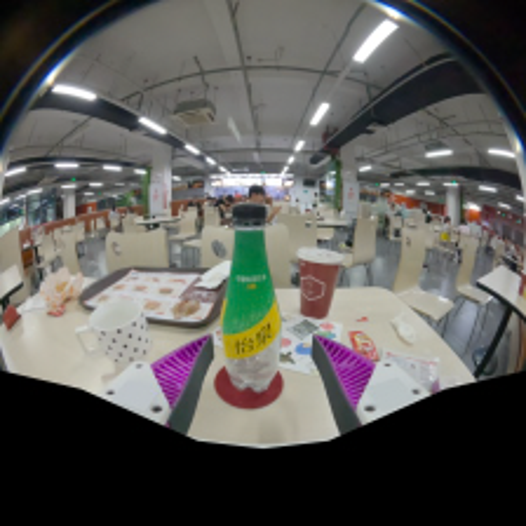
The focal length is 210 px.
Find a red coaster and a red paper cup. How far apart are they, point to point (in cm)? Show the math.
Red coaster: pixel (247, 398), depth ≈ 20.9 cm
Red paper cup: pixel (318, 268), depth ≈ 36.0 cm
Offset in the image plane ≈ 19.3 cm
Depth offset = 36.0 − 20.9 = 15.1 cm
Straight-line distance = √(offset in the image plane² + depth offset²) = √(19.3² + 15.1²) = 24.5 cm
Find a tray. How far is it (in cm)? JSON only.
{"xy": [109, 282], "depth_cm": 49.4}
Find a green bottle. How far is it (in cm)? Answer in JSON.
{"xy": [250, 320], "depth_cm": 14.4}
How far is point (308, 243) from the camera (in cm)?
179.2
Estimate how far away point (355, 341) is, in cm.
31.3
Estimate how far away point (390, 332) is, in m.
0.33
